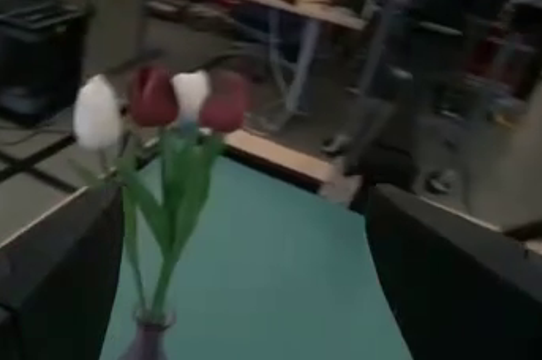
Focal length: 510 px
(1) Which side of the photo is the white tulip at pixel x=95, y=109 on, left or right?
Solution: left
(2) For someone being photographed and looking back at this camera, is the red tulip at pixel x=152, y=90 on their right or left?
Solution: right
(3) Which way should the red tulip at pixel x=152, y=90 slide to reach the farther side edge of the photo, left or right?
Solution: right
